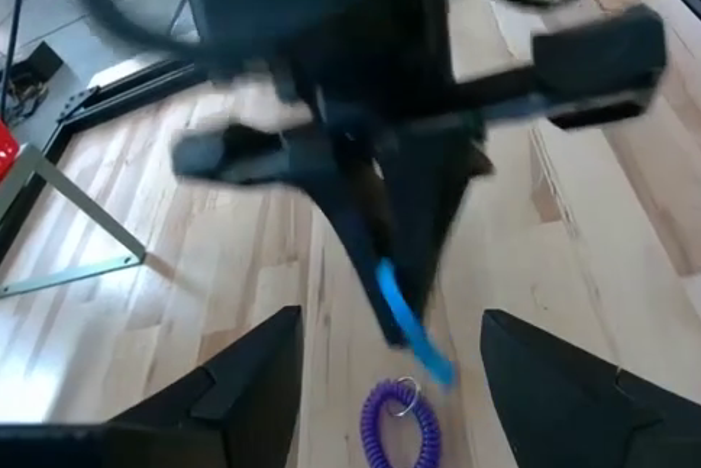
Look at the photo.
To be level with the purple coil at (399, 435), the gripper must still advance 4 inches.
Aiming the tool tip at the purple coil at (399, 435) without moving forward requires 1 inch to the right and 5 inches down.
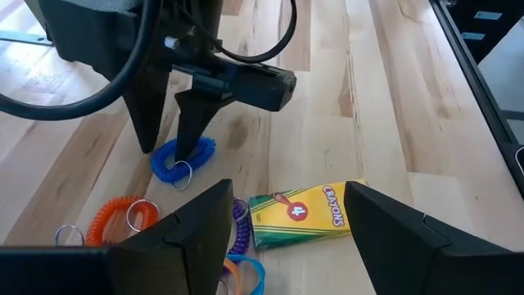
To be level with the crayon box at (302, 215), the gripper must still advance 3 inches.
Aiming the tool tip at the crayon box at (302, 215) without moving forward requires 1 inch to the right and 2 inches down.
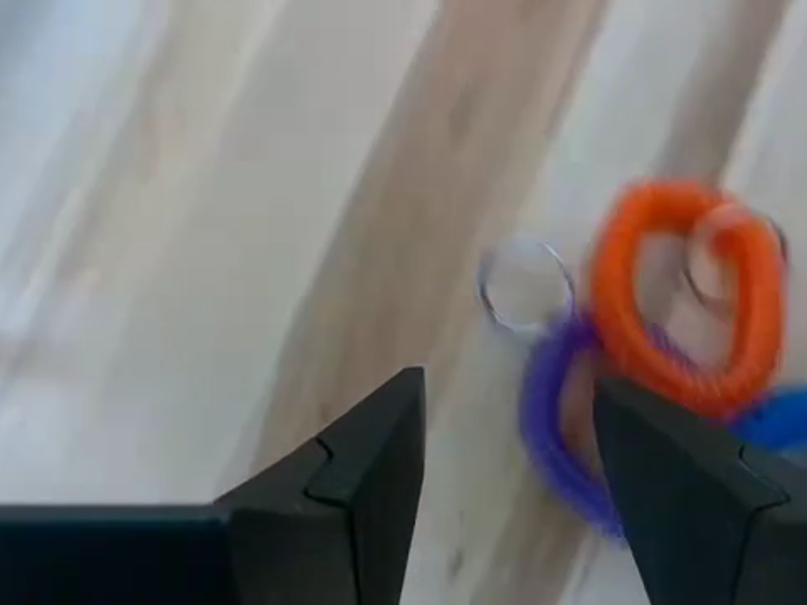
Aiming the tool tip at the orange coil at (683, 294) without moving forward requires 2 inches to the right and 0 inches up.
